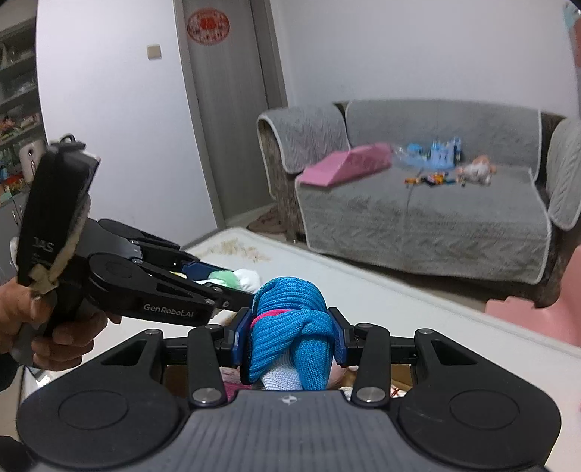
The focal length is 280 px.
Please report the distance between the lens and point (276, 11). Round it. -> About 1.6 meters
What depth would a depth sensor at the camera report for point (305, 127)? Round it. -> About 1.4 meters
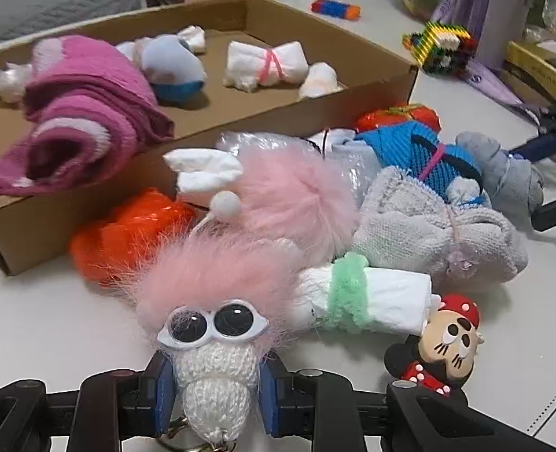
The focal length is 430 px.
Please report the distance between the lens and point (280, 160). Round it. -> About 0.2 meters
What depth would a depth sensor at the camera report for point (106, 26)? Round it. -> About 0.4 meters
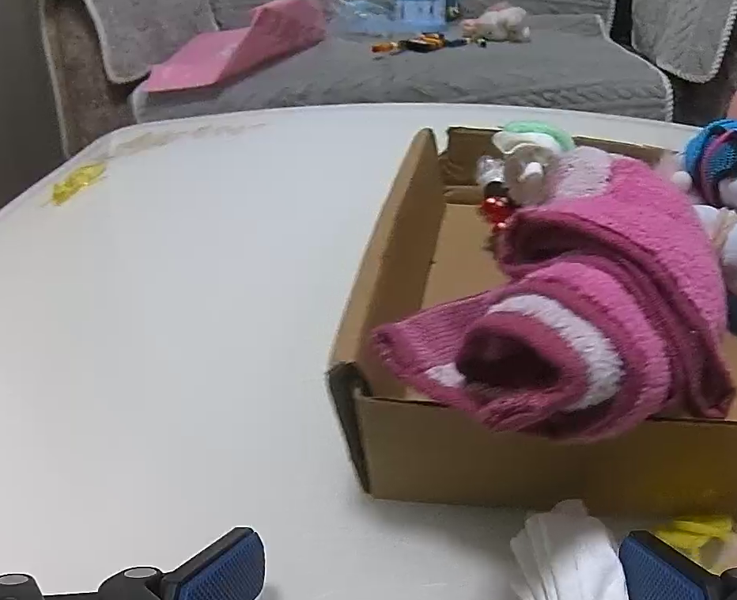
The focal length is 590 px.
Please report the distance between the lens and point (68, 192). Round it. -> About 0.5 meters
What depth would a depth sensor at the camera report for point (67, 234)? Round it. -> About 0.4 meters
